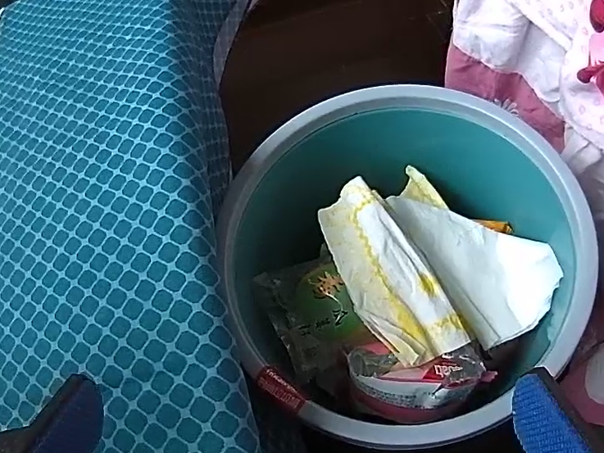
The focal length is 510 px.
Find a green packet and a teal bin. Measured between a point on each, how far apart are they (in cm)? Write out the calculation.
Green packet: pixel (316, 307), depth ≈ 32.6 cm
Teal bin: pixel (580, 233), depth ≈ 27.2 cm
Difference across the image ≈ 16.5 cm
Depth difference = 32.6 − 27.2 = 5.4 cm
Total distance = √(difference across the image² + depth difference²) = √(16.5² + 5.4²) = 17.4 cm
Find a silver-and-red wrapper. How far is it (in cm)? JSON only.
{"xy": [414, 378], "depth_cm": 28.5}
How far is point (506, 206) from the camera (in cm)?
36.8
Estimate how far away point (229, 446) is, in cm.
20.5
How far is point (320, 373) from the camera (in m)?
0.320
